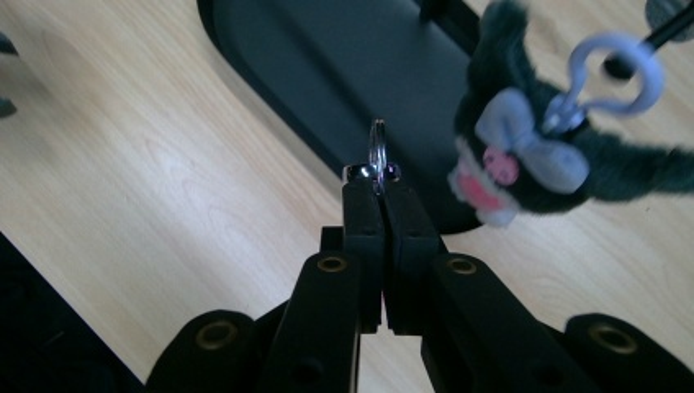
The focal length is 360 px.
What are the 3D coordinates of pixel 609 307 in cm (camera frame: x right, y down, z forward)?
(20.8, 8.7, 27.8)

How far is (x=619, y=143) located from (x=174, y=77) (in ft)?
0.987

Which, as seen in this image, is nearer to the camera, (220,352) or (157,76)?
(220,352)

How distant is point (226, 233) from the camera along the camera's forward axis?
0.940 feet

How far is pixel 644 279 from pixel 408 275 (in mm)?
302

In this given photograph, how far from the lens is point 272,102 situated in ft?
0.940

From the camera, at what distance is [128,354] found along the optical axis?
0.286m

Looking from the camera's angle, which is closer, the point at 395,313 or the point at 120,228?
the point at 395,313

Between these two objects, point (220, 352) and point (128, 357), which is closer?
point (220, 352)

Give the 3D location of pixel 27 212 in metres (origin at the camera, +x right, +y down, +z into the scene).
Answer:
(-0.264, 0.013, 0.292)

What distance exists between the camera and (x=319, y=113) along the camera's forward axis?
28.5 cm

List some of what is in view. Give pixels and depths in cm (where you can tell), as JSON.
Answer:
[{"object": "lilac clasp", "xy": [616, 69]}, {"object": "dark plush toy", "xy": [532, 167], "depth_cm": 14.9}, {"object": "small metal key ring", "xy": [377, 146]}]

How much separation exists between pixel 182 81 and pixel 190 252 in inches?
5.54

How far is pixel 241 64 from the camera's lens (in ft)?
0.944

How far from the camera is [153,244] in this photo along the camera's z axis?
0.945 feet

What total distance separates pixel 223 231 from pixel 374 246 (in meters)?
0.234

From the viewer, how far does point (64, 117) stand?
0.293 m

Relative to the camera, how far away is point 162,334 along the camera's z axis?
0.286 metres
